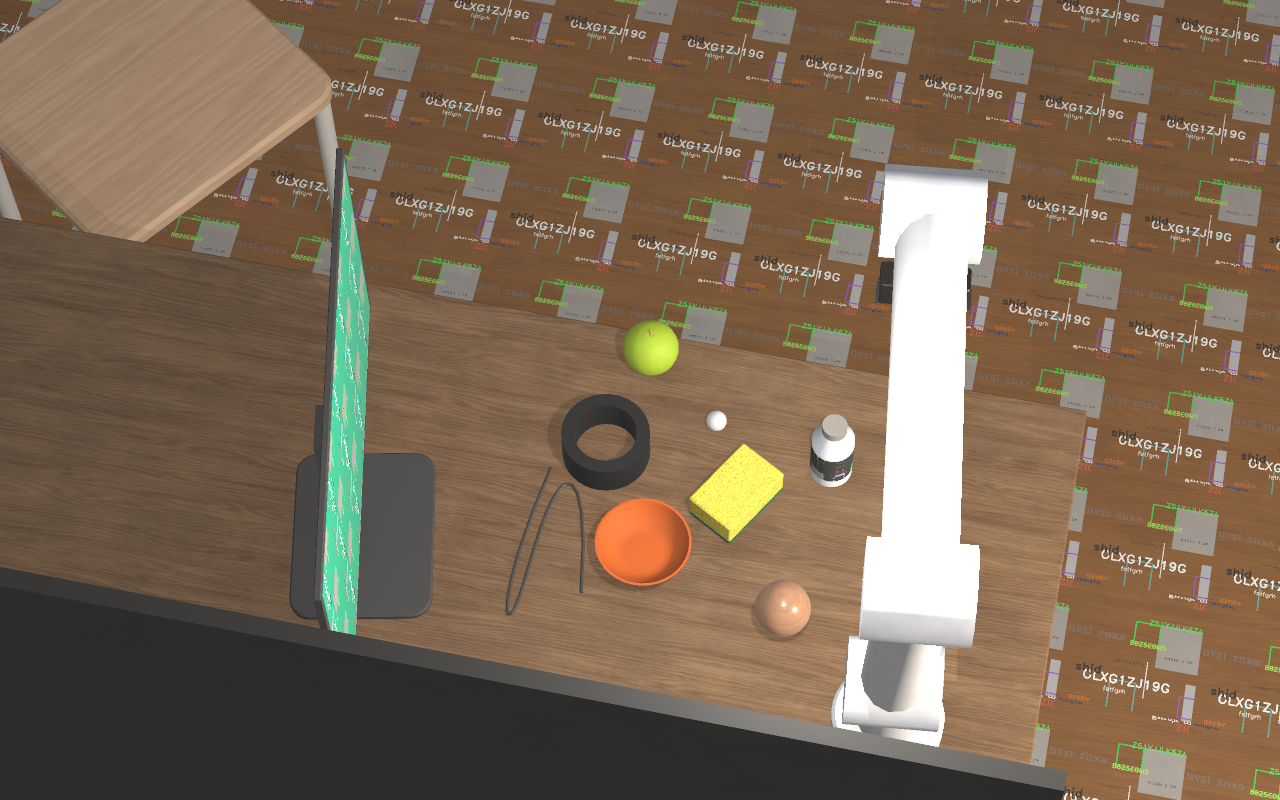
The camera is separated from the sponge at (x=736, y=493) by 12 feet.
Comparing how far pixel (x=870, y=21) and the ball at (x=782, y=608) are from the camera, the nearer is the ball at (x=782, y=608).
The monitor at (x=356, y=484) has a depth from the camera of 11 feet.
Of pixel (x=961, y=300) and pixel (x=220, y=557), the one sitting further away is pixel (x=220, y=557).
